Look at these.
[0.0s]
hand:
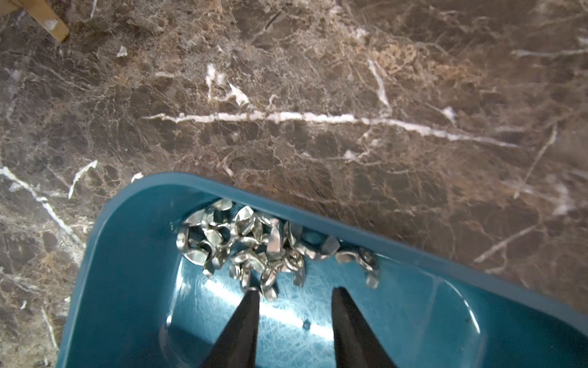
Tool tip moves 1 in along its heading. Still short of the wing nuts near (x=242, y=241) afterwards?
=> Yes
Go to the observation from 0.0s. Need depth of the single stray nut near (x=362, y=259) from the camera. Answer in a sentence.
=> The single stray nut near (x=362, y=259) appears at a camera distance of 5.6 in.
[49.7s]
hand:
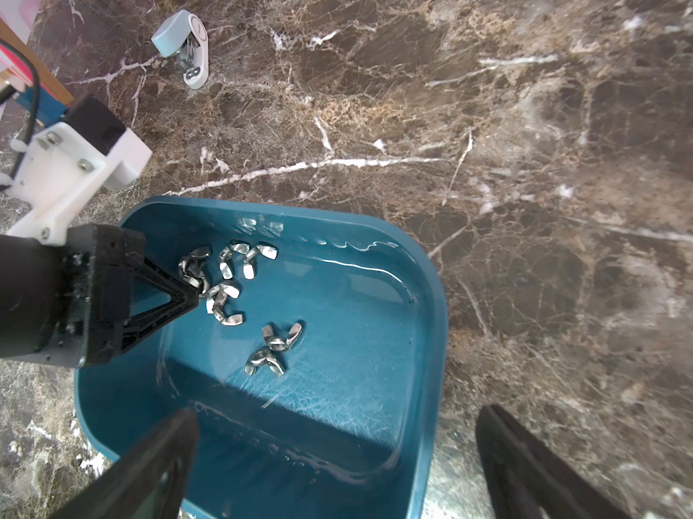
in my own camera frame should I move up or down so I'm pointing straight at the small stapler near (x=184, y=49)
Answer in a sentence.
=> For the fingers to point right at the small stapler near (x=184, y=49), the wrist-cam view says move up.
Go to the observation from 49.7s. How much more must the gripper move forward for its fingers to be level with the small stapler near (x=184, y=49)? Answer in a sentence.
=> Measured along the approach axis, the fingertips are short of the small stapler near (x=184, y=49) by 11.3 in.
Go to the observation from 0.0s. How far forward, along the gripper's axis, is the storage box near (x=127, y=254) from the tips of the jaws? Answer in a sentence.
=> The approach depth from the fingertips to the storage box near (x=127, y=254) is about 1.0 in.
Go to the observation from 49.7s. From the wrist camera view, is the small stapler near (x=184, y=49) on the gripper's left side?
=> Yes
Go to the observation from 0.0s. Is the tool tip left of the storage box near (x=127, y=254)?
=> No
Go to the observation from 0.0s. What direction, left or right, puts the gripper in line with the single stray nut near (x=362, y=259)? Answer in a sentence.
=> Relative to the gripper, the single stray nut near (x=362, y=259) is on the right.
